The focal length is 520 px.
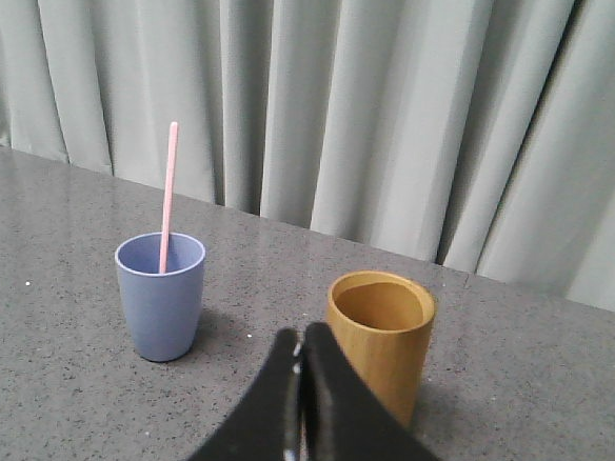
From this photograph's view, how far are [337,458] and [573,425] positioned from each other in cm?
48.7

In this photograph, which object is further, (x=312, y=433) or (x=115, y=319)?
(x=115, y=319)

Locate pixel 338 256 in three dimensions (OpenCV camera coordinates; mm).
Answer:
(42, 35, 705)

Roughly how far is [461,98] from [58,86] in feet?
2.029

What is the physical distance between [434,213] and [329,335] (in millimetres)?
606

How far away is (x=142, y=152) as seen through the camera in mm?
842

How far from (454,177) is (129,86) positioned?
1.685 feet

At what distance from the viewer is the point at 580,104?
577 mm

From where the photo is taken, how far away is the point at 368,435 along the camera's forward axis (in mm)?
72

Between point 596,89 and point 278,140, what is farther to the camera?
point 278,140

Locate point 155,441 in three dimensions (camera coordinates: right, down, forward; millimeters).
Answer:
(-119, 165, 410)

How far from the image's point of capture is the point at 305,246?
28.37 inches

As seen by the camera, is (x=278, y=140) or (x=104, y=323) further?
(x=278, y=140)

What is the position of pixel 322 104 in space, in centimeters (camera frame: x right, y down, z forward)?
(2.1, -17.6, 72.4)

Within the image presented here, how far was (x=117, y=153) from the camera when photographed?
2.851ft

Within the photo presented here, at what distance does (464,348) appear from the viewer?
0.554 m

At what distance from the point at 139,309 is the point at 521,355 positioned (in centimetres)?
39.0

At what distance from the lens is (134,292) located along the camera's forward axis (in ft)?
1.455

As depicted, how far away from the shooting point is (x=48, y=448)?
1.294 ft

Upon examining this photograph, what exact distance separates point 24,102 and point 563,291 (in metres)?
0.891

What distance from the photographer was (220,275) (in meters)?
0.637

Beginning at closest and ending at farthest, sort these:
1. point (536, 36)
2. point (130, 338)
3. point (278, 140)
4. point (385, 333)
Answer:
point (385, 333) < point (130, 338) < point (536, 36) < point (278, 140)

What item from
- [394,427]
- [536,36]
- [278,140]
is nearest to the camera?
[394,427]
